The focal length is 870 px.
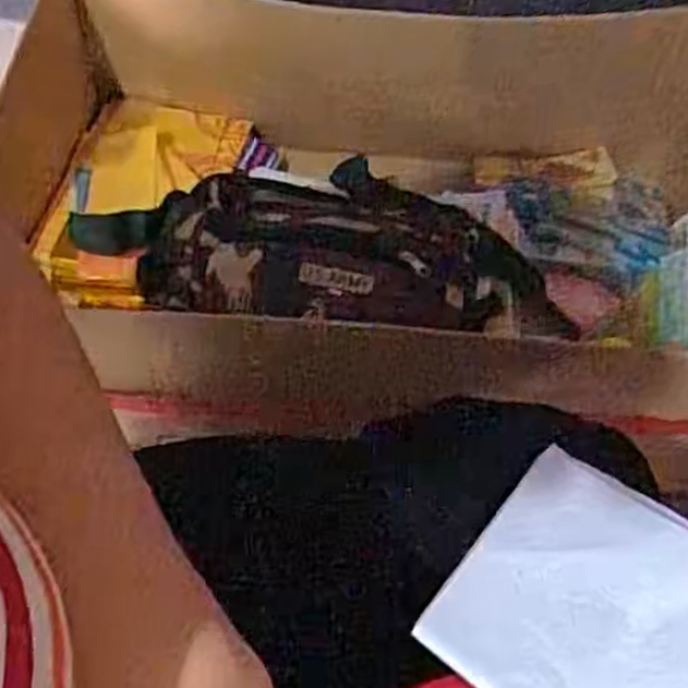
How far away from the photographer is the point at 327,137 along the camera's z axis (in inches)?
40.08

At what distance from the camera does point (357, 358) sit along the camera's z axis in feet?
2.107

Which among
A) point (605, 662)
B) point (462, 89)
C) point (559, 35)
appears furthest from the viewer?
point (462, 89)

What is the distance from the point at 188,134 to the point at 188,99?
7.6cm

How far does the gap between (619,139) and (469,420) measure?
48.7 centimetres

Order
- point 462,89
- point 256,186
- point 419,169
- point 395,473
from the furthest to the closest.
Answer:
point 419,169 > point 462,89 > point 256,186 > point 395,473

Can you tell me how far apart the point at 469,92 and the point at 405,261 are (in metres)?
0.332

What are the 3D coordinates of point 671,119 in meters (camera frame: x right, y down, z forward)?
(0.356, -0.244, 0.921)

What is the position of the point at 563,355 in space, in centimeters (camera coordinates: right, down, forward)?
(16.2, 0.8, 63.6)

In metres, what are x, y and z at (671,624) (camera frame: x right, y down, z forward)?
(0.108, 0.092, 0.287)

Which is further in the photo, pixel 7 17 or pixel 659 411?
pixel 7 17

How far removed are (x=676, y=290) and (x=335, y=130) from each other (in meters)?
0.422

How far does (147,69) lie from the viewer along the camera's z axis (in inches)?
37.48

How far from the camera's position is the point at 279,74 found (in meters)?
0.929

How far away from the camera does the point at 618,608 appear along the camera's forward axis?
291 mm

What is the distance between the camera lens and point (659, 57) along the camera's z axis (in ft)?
2.804

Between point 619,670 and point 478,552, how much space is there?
0.189ft

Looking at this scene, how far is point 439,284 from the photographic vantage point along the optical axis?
2.240 ft

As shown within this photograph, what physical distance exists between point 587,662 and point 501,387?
1.201 feet

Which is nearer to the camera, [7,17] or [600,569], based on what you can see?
[600,569]

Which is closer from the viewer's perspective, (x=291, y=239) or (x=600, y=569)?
(x=600, y=569)

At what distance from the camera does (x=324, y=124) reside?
3.275 ft

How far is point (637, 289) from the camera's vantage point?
908 millimetres
